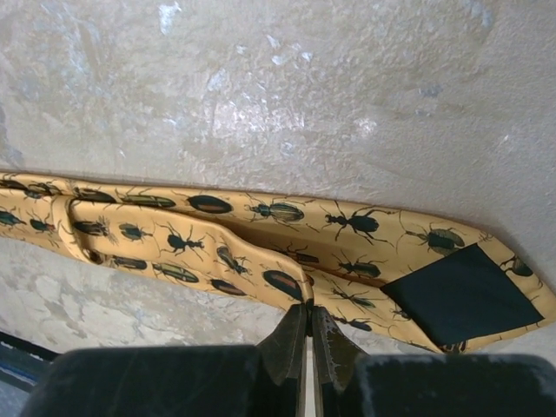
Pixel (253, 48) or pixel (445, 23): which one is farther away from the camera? Pixel (253, 48)
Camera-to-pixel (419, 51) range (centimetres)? About 11.0 centimetres
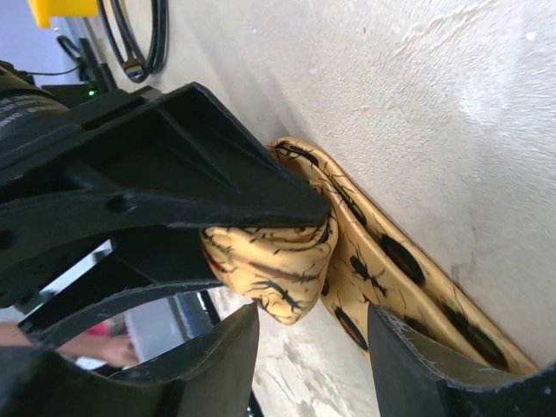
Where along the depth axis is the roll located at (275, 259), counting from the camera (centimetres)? About 14.9 centimetres
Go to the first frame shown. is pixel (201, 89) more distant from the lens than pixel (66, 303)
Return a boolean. False
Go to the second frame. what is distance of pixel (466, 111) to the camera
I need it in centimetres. About 10.8 centimetres
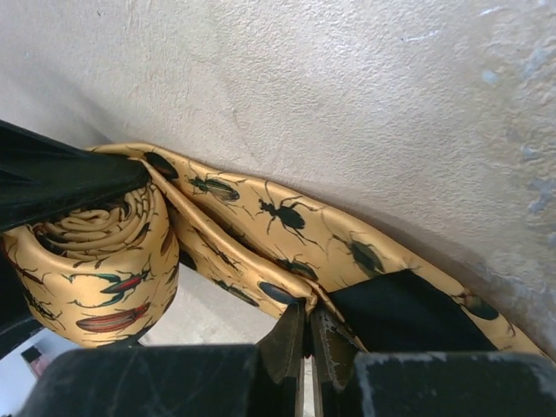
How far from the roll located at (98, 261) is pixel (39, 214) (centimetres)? About 2.8 centimetres
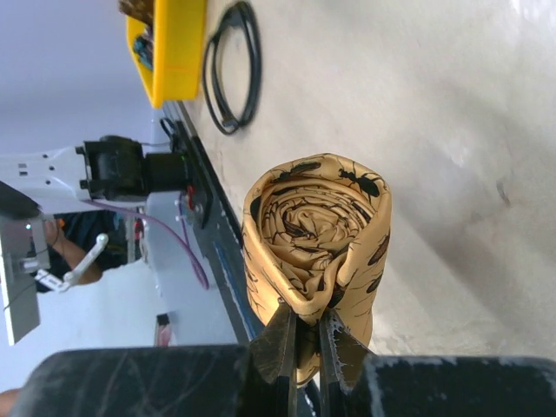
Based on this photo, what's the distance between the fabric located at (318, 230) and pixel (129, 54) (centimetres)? About 74.1 centimetres
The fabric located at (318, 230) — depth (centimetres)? About 14.5 centimetres
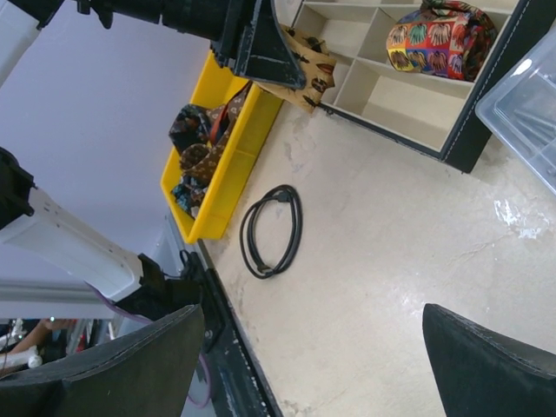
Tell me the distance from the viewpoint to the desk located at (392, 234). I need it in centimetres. About 38.6 centimetres
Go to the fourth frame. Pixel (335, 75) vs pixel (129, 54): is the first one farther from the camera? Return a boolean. False
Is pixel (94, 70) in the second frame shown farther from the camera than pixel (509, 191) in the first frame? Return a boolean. True
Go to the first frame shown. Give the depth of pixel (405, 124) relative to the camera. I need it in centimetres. About 12.5 centimetres
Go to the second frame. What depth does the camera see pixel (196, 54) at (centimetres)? About 26.3 centimetres
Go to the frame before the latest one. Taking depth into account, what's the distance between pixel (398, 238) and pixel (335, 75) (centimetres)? About 12.8 centimetres
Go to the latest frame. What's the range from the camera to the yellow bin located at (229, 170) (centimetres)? About 62.7 centimetres
